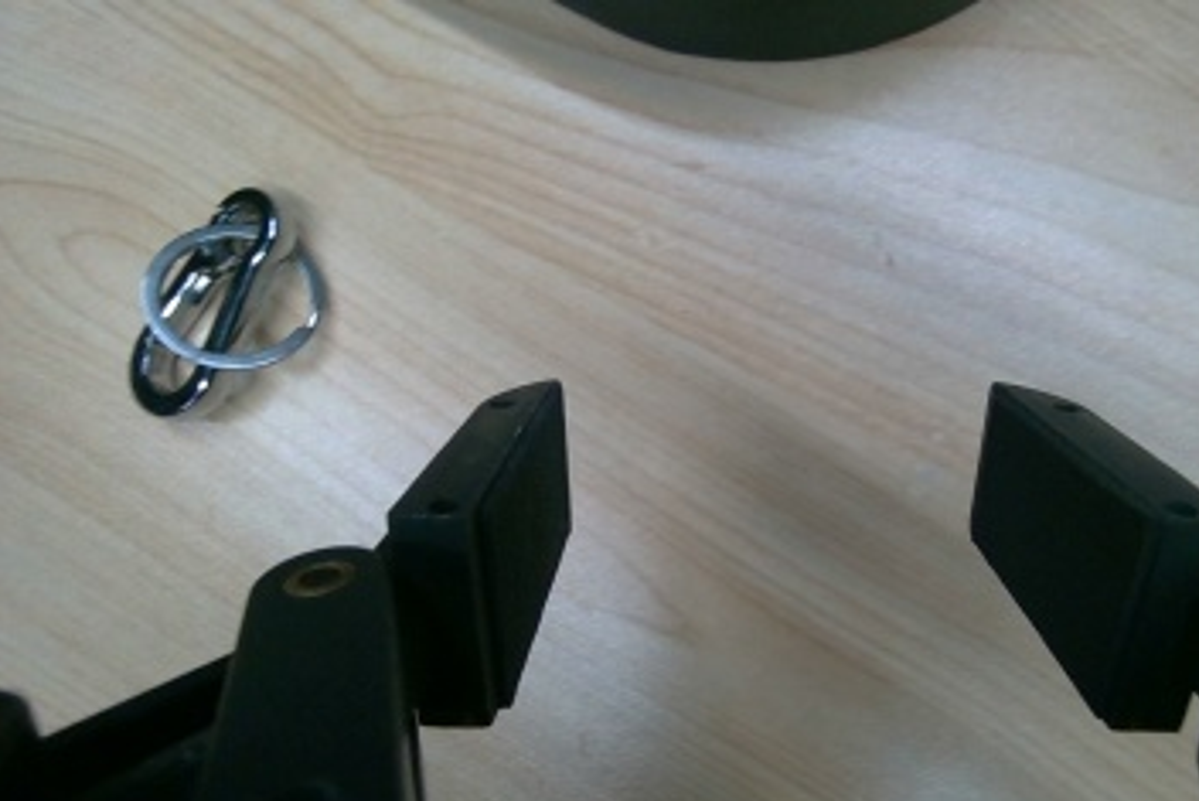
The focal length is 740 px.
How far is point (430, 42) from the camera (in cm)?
15.0
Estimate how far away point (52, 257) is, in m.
0.15
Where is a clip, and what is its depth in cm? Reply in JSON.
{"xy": [243, 247], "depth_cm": 14.3}
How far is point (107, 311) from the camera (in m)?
0.15
